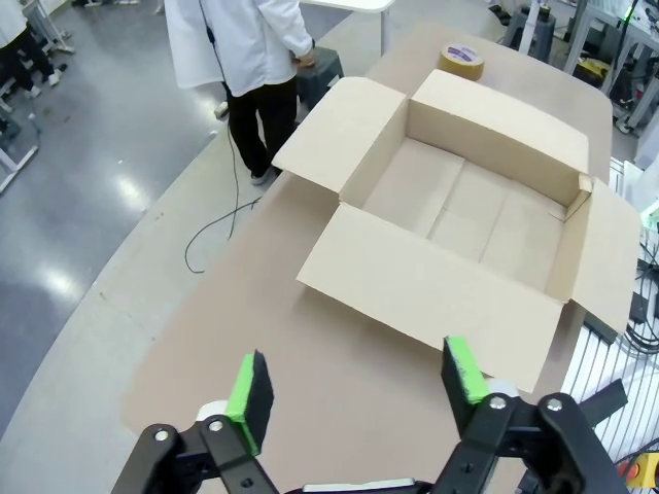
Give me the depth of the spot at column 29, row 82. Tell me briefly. The spot at column 29, row 82 sits about 2.51 m away.
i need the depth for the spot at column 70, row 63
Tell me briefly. Somewhere near 2.81 m.
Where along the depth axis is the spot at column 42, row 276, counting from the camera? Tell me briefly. The spot at column 42, row 276 sits about 1.70 m away.
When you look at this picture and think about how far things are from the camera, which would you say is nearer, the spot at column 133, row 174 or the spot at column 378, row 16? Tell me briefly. The spot at column 133, row 174 is the nearer one.
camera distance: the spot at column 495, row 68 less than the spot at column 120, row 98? yes
